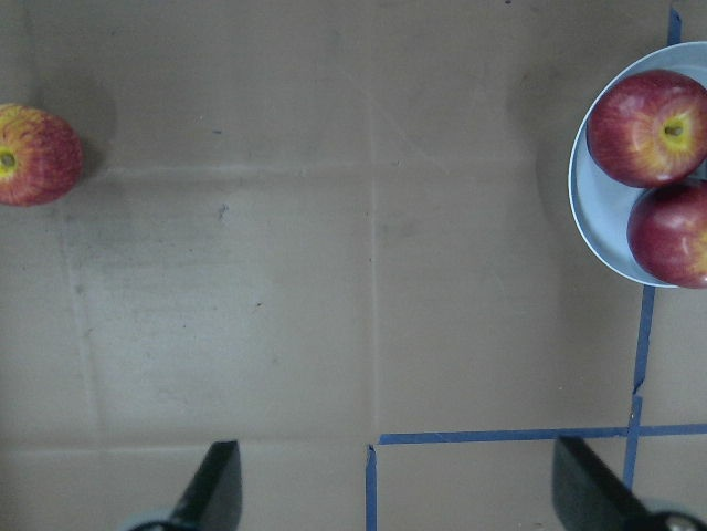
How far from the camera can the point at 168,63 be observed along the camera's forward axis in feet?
1.270

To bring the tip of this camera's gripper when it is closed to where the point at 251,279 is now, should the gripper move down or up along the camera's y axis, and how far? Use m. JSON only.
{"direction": "up", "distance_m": 0.046}

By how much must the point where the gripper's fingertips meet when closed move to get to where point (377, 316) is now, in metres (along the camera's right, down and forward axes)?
(0.004, -0.014, 0.273)

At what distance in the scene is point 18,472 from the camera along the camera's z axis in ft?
1.510

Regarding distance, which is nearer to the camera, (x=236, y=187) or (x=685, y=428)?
(x=236, y=187)

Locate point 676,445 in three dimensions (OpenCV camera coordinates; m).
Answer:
(0.288, 0.167, 0.462)

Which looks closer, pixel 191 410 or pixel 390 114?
pixel 390 114

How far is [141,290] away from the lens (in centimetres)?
42.3

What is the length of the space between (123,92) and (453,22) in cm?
25.7

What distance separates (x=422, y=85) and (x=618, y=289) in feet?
0.769

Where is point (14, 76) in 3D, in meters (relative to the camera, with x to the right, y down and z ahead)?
(-0.264, -0.141, 0.387)

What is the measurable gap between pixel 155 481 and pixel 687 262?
18.65 inches

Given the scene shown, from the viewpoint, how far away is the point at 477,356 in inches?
17.37

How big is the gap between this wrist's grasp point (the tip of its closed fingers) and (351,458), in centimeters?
32.4

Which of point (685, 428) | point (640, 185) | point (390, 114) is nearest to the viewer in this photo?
point (640, 185)

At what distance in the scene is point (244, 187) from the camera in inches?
16.06

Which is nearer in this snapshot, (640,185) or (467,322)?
(640,185)

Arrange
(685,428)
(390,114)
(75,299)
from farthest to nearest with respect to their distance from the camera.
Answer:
1. (685,428)
2. (75,299)
3. (390,114)

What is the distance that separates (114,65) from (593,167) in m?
0.378

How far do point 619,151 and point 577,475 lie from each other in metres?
0.281

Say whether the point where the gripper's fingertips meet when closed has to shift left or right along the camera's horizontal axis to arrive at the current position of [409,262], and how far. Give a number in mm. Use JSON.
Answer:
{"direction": "right", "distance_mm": 30}

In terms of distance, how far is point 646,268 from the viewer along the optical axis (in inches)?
15.29

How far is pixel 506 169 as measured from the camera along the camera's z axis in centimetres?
40.7

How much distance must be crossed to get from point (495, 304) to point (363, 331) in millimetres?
113

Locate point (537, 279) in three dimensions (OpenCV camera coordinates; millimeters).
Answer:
(148, 14, 427)

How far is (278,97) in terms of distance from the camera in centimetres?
39.4

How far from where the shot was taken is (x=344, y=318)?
17.02 inches
